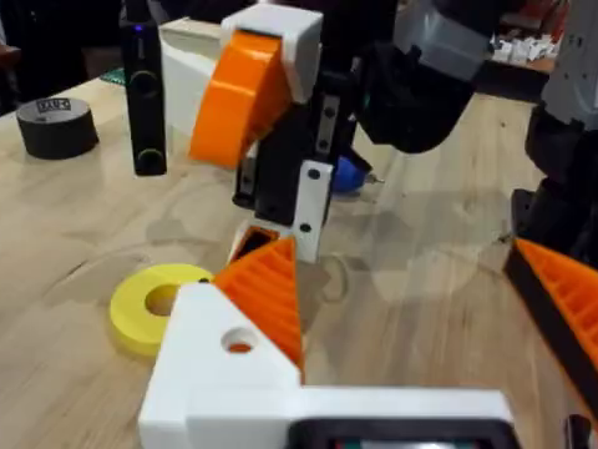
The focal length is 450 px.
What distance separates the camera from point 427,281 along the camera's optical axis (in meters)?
0.43

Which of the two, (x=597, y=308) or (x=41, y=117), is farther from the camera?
(x=41, y=117)

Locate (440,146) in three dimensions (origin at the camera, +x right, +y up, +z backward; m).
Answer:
(0.214, 0.118, -0.688)

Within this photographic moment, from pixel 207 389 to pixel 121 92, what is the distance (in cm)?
75.1

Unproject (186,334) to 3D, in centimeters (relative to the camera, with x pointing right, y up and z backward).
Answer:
(-3.3, -3.2, -13.2)

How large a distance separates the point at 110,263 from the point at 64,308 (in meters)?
0.06

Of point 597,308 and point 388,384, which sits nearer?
point 597,308

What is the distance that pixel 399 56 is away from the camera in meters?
0.33

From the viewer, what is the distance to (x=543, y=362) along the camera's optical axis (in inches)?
14.38

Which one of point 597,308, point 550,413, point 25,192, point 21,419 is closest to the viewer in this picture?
point 597,308

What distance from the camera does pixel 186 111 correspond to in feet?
1.06

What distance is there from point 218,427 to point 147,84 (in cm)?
29.5

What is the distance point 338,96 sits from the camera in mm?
256

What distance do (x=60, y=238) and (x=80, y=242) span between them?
0.84 inches

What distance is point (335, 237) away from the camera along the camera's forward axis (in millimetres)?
479

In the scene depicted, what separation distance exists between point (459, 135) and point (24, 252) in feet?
2.04

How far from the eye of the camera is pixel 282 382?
116mm

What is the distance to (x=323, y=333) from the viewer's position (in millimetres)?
370

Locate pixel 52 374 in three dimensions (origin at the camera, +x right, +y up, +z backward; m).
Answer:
(-0.173, -0.106, -0.318)

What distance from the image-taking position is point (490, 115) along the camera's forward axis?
81.7 centimetres

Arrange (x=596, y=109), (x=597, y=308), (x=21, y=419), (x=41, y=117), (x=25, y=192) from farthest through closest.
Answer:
(x=41, y=117) > (x=25, y=192) > (x=596, y=109) > (x=21, y=419) > (x=597, y=308)

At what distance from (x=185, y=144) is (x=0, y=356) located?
36.8 centimetres

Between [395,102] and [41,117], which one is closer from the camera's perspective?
[395,102]
